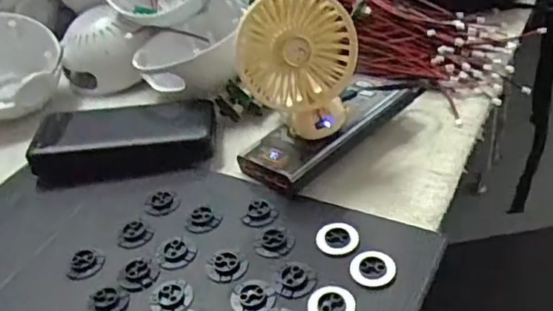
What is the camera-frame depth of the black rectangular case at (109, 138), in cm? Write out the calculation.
Edges: (26, 152), (214, 134)
Real span across the line of sight ≈ 16.5 cm
Span in the image = √((214 − 26)² + (152 − 134)²) = 189 px
Focal length ≈ 590 px
Depth = focal length × real span / span in the image = 590 × 16.5 / 189 = 51.5 cm
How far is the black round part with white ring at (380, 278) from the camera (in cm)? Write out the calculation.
Edges: (349, 269), (396, 269)
Real span across the line of sight ≈ 3.0 cm
Span in the image = 396 − 349 = 47 px
Depth = focal length × real span / span in the image = 590 × 3.0 / 47 = 37.7 cm
